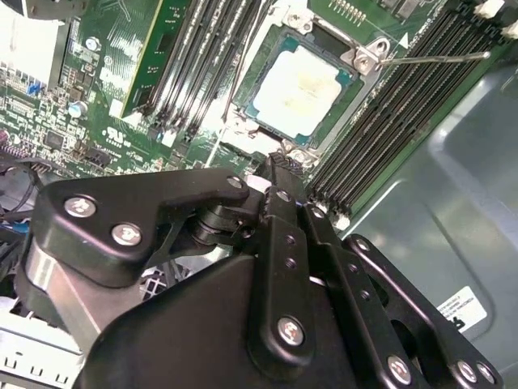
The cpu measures 4.3 centimeters across.
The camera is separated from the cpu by 19.1 centimeters.
